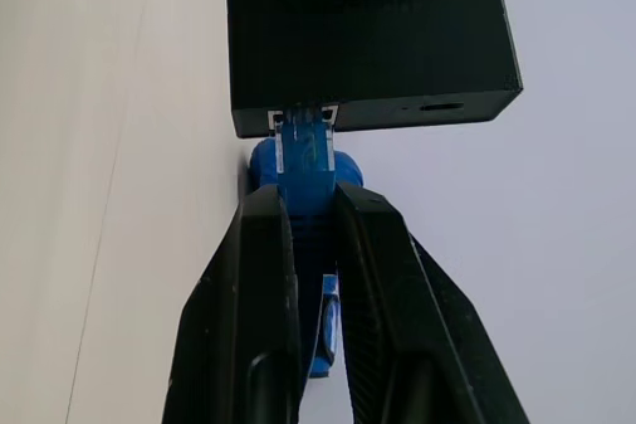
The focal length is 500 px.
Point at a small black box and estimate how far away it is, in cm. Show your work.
Location: (415, 50)
Opposite edges: (229, 31), (503, 8)
Apparent size = sqrt((503 - 229)**2 + (31 - 8)**2) = 275 px
True size ~ 5.9 cm
Distance = focal length * true size / apparent size = 500 * 5.9 / 275 = 10.7 cm
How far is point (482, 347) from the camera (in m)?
0.061
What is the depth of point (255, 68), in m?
0.099
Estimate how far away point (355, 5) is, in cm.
10.4
